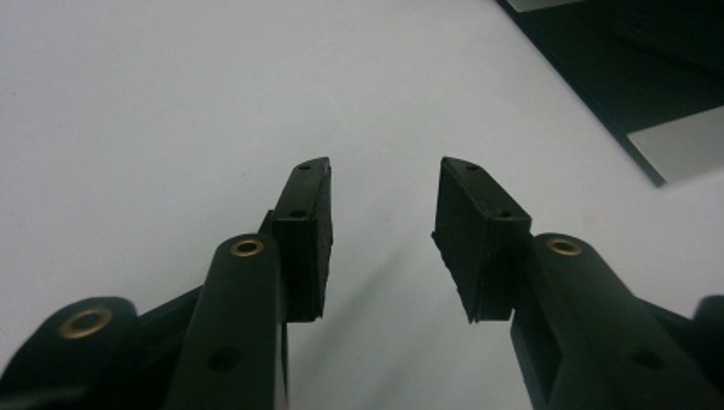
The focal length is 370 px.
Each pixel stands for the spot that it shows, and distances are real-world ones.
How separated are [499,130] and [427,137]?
3.9 cm

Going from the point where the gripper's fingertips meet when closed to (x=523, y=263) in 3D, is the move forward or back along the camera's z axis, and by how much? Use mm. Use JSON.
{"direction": "back", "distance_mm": 34}

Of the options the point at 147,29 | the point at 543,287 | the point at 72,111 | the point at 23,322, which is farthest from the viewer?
the point at 147,29

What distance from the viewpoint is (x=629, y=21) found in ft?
0.769

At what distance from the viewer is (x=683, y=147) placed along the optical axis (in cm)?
19.4

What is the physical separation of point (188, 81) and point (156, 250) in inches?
3.67

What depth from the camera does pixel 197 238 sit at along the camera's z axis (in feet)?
0.478

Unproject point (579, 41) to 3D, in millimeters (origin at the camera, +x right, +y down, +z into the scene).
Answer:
(134, -101, 227)

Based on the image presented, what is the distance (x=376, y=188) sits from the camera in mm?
164

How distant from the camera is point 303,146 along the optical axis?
0.173 meters

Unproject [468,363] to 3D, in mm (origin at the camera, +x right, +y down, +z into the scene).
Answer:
(38, 56, 131)

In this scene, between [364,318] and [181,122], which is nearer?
[364,318]

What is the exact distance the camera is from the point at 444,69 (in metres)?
0.209

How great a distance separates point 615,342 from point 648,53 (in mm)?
248

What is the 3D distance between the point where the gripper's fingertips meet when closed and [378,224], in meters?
0.044

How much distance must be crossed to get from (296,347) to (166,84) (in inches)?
5.71

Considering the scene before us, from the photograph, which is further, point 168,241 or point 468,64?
point 468,64

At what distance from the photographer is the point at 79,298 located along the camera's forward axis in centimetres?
13.0

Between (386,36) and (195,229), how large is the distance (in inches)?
6.08

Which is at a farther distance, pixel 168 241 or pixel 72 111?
pixel 72 111

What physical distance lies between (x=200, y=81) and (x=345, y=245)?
0.117 metres

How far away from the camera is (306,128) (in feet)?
0.585

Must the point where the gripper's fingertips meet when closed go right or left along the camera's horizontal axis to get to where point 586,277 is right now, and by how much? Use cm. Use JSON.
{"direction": "right", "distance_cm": 3.1}

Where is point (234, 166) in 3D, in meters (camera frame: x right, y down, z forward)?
(-0.056, -0.017, 0.164)

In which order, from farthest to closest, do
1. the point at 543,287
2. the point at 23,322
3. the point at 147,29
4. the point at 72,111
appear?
the point at 147,29
the point at 72,111
the point at 23,322
the point at 543,287

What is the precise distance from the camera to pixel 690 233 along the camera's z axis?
16.7cm

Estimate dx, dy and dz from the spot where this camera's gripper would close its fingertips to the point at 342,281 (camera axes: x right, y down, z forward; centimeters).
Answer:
(-1.7, 2.7, 3.0)
